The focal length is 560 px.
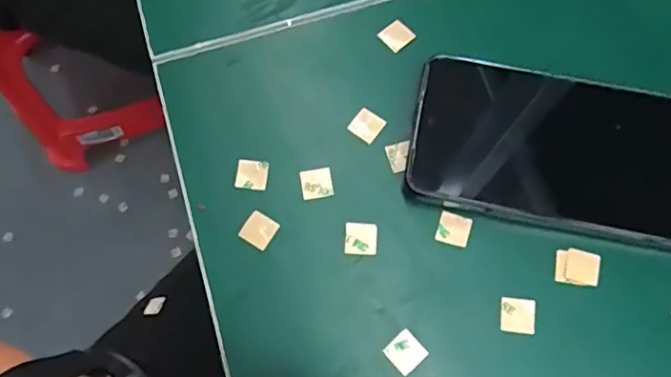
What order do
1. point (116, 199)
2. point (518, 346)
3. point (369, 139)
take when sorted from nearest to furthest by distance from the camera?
point (518, 346)
point (369, 139)
point (116, 199)

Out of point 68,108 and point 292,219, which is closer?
point 292,219

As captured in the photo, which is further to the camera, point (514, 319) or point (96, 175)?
point (96, 175)

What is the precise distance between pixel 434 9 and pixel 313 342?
7.44 inches

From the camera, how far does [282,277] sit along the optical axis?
271 mm

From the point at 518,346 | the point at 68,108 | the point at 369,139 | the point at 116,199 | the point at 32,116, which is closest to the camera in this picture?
the point at 518,346

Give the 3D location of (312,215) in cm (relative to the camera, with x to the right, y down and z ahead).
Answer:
(-1.2, 1.4, 28.0)

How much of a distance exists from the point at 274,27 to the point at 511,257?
17.5 cm

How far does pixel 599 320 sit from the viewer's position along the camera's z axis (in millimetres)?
260

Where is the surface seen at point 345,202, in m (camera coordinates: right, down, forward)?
(0.005, 0.007, 0.281)

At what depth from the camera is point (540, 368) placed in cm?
25.4

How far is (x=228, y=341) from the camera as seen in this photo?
260 millimetres

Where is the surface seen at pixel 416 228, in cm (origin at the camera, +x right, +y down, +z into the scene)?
(4.0, 2.0, 27.6)

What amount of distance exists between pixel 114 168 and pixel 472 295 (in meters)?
0.917

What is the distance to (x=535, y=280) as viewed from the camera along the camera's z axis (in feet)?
0.871

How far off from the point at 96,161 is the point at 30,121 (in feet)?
0.477

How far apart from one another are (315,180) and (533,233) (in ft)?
0.359

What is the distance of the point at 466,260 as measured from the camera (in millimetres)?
270

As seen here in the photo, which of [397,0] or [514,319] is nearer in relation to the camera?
[514,319]

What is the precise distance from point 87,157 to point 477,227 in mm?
925

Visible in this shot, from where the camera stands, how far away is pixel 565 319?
261 mm

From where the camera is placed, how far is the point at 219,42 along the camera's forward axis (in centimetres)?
30.8

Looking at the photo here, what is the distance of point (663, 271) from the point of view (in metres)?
0.264
